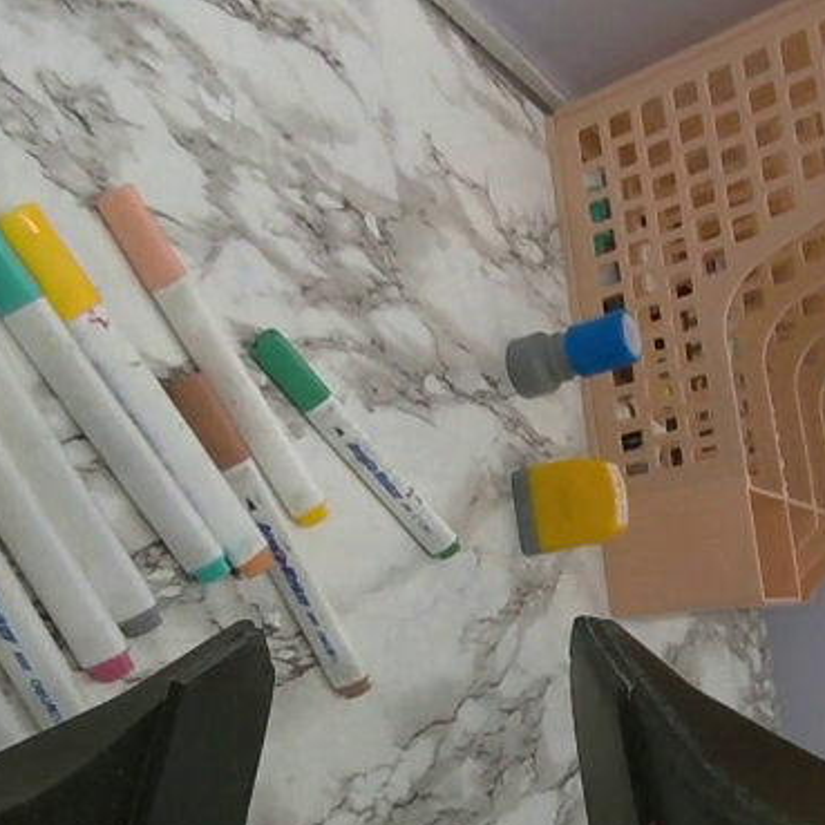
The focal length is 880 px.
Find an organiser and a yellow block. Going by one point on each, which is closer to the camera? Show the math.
Organiser: at (810, 273), depth ≈ 53.7 cm
Yellow block: at (569, 506), depth ≈ 42.3 cm
Compare the depths: 42.3 < 53.7
Closer to the camera: yellow block
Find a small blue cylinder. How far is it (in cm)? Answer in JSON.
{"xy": [575, 349], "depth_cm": 43.7}
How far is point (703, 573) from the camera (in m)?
0.478
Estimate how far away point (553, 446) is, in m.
0.484
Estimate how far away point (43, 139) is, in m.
0.249
